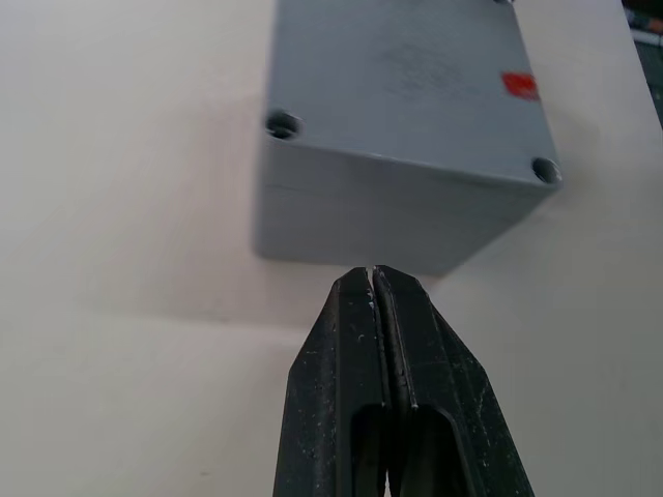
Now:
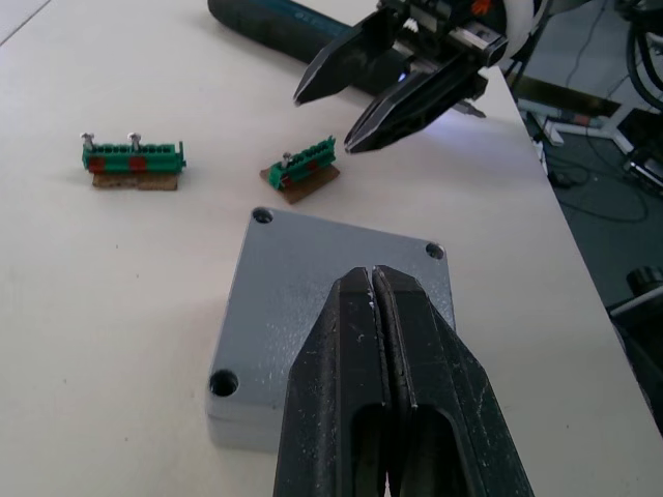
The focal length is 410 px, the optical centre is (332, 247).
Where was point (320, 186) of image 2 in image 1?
out of view
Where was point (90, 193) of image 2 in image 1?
out of view
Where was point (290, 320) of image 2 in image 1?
[302, 33]
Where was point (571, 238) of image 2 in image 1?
[642, 85]
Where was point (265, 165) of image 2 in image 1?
out of view
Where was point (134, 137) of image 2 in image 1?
out of view
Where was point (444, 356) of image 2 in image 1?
on the gripper
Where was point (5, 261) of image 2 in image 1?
out of view
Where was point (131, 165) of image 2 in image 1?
out of view
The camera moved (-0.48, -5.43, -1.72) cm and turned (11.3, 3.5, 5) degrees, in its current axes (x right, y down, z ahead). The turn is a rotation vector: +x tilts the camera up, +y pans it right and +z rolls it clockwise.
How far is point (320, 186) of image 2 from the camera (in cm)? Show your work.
Match in image 1: out of view, so can't triangulate
Estimated depth ≈ 24.6 cm
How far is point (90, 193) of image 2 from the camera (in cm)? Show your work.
Match in image 1: out of view, so can't triangulate
Estimated depth ≈ 20.7 cm
